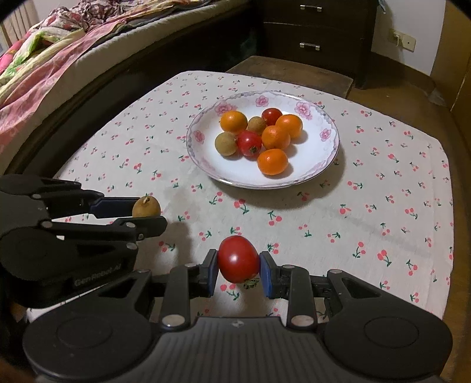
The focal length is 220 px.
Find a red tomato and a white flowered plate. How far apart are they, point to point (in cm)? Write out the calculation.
Red tomato: pixel (238, 257), depth ≈ 13.5 cm
White flowered plate: pixel (309, 153), depth ≈ 25.6 cm
Difference across the image ≈ 13.1 cm
Depth difference = 25.6 − 13.5 = 12.1 cm
Straight-line distance = √(difference across the image² + depth difference²) = √(13.1² + 12.1²) = 17.8 cm
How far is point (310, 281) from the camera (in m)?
0.08
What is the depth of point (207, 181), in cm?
26.1
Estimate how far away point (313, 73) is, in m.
0.42
